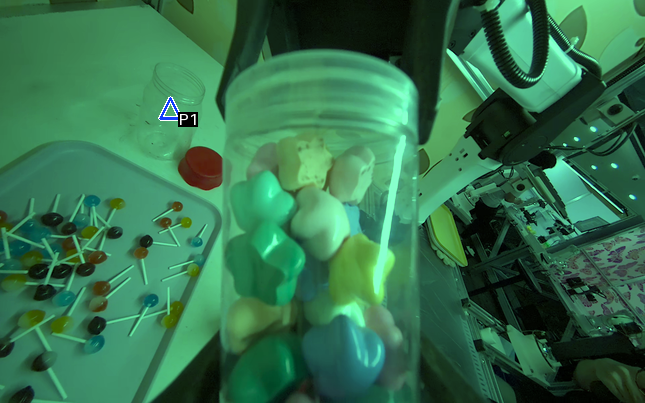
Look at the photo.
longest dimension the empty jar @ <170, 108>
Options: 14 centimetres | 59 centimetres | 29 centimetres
14 centimetres
